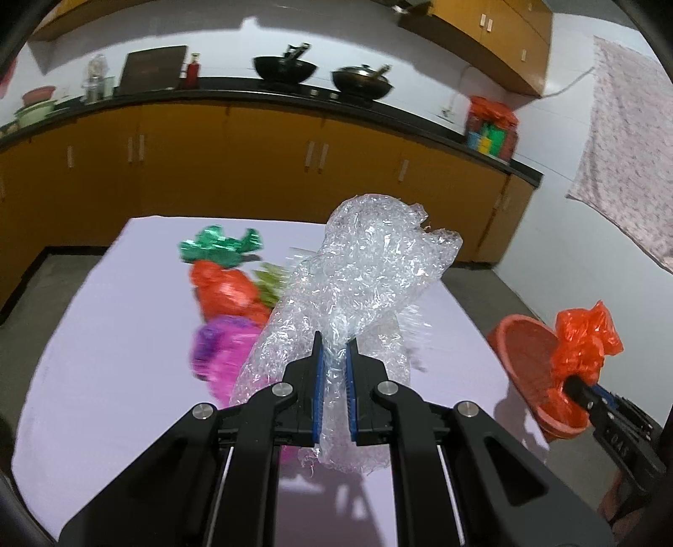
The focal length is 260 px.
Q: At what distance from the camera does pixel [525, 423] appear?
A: Seen from the camera, pixel [525, 423] lies at a depth of 218 millimeters.
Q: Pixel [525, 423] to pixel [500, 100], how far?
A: The actual distance between pixel [525, 423] and pixel [500, 100] is close to 2347 millimeters.
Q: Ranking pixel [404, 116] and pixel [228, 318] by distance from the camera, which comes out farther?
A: For pixel [404, 116] versus pixel [228, 318], the deeper object is pixel [404, 116].
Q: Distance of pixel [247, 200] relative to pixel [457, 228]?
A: In the real scene, pixel [457, 228] and pixel [247, 200] are separated by 1172 millimeters, point to point.
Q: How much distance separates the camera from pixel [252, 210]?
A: From the look of it, pixel [252, 210] is 1051 millimeters from the camera.
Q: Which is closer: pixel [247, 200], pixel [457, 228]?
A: Of pixel [247, 200] and pixel [457, 228], nearest the camera position is pixel [247, 200].
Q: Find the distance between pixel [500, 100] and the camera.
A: In camera coordinates, pixel [500, 100] has a depth of 1470 millimeters.
